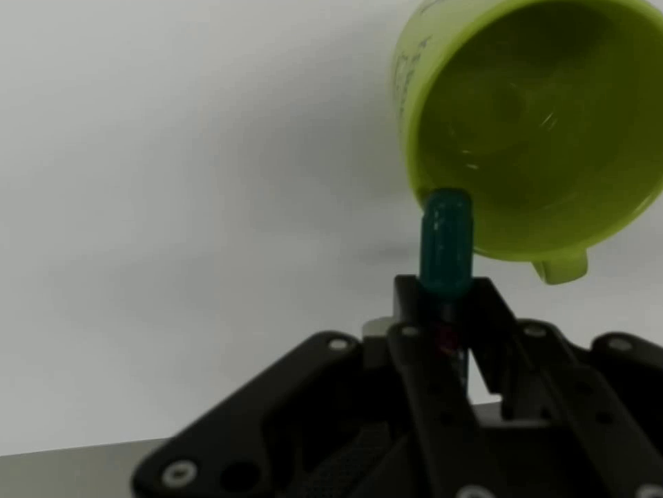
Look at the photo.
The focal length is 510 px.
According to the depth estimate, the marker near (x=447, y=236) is 15 cm from the camera.
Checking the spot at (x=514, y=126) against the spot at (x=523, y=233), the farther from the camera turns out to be the spot at (x=514, y=126).
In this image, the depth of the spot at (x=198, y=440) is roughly 9 cm.
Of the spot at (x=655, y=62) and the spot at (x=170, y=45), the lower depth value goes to the spot at (x=655, y=62).
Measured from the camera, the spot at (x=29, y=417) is 38 cm away.
